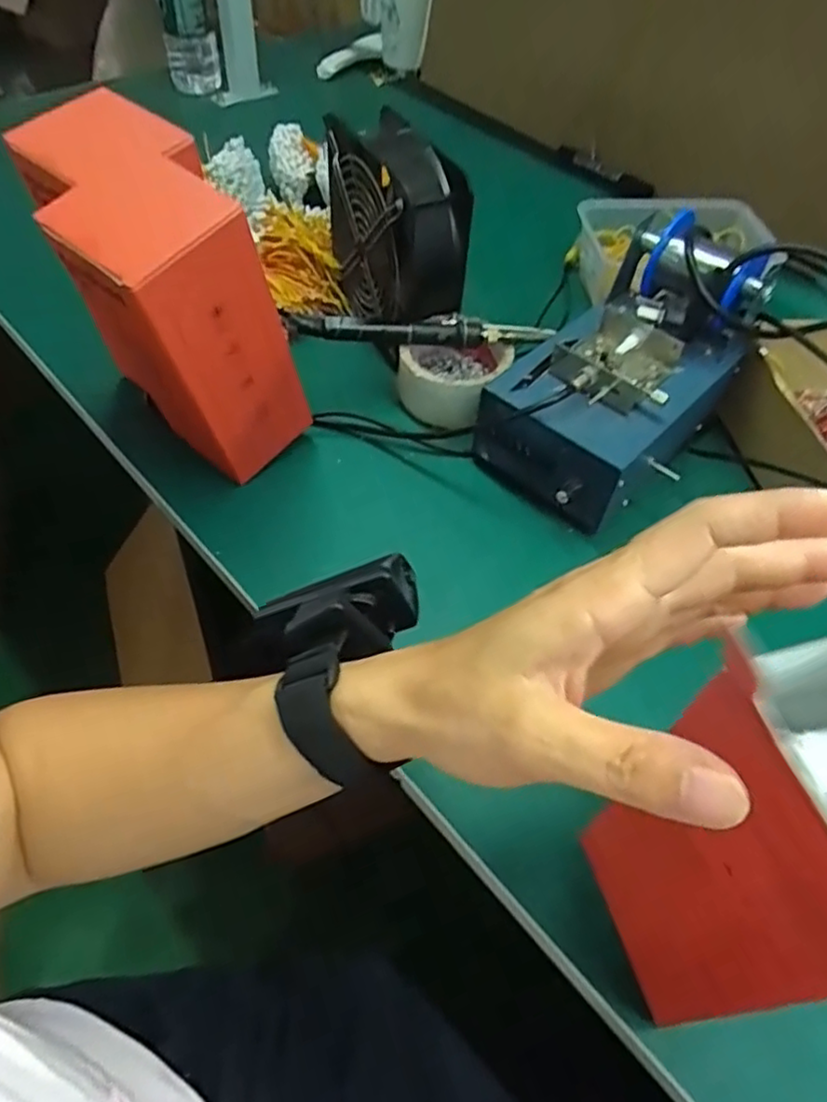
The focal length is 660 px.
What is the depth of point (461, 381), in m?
0.508
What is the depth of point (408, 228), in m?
0.504
